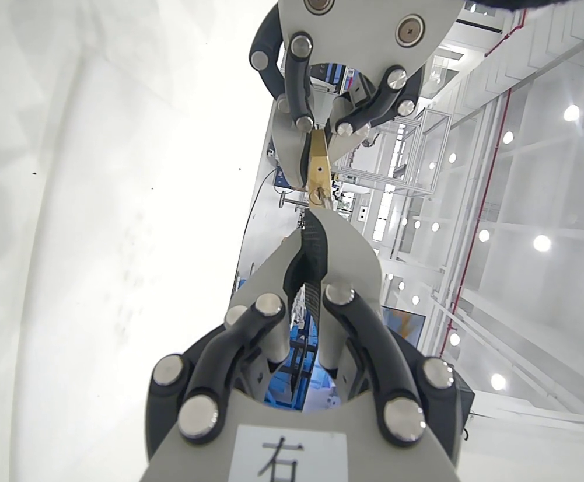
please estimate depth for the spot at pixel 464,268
6.71 m
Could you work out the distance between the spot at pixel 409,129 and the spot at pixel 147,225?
3.83 m
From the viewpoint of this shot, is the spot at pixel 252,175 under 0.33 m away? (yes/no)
No
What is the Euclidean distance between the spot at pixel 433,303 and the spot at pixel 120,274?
8.28 m
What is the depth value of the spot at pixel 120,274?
0.22 m
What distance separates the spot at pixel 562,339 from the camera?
4.27 m
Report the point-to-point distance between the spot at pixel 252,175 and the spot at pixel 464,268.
7.62 m
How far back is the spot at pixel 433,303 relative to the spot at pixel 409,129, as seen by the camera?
3.91 m
